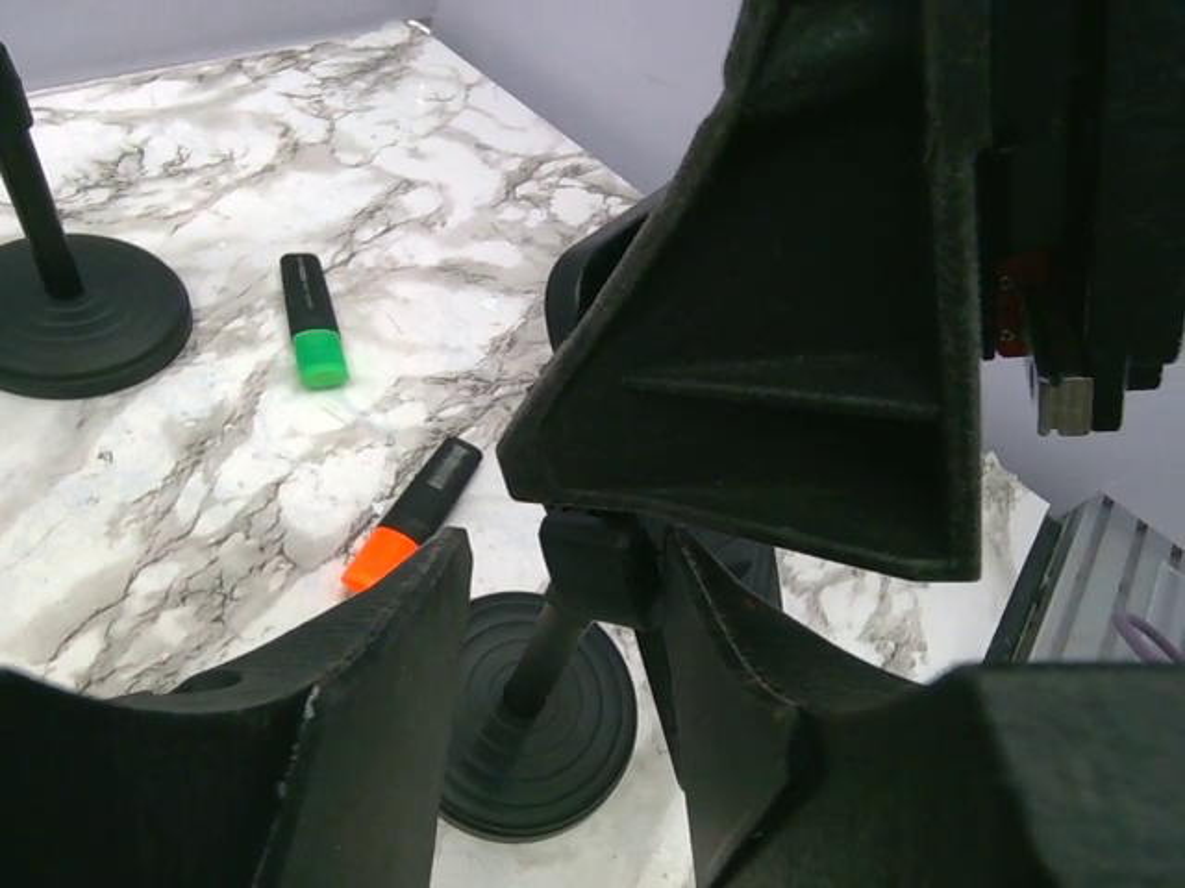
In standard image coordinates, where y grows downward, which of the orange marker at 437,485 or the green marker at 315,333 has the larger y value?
the orange marker
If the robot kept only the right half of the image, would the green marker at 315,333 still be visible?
no
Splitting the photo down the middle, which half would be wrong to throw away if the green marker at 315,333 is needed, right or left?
left
